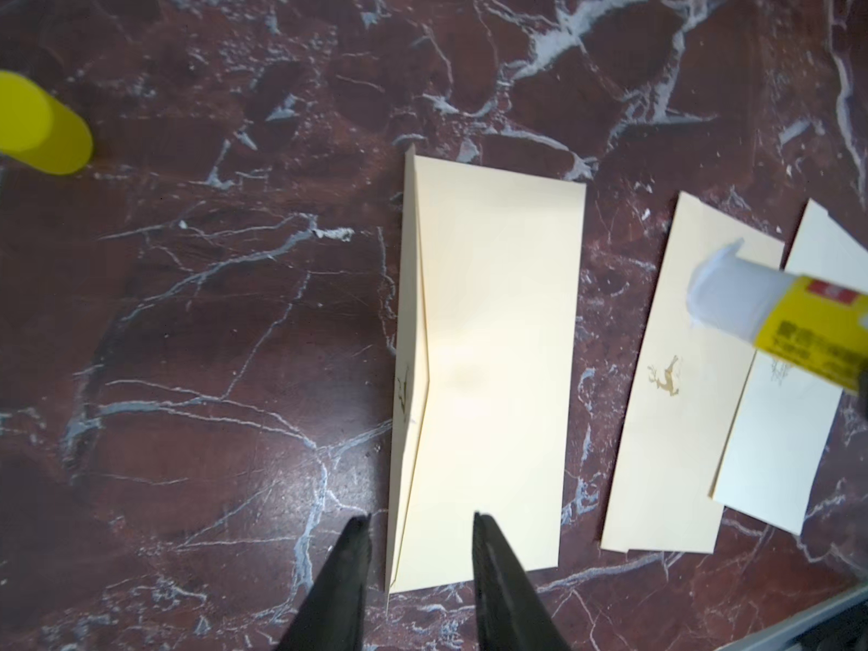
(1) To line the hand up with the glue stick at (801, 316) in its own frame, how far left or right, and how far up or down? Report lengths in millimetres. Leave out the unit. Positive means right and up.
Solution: (111, 42)
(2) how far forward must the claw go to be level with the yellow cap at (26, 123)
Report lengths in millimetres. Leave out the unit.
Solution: 79
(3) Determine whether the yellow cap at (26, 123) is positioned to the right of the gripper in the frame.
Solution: no
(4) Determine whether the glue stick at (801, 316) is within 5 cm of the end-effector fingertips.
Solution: no
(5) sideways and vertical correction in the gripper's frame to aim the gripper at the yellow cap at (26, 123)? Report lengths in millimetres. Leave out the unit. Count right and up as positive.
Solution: (-135, 89)
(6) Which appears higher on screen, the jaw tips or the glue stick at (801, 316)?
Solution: the glue stick at (801, 316)
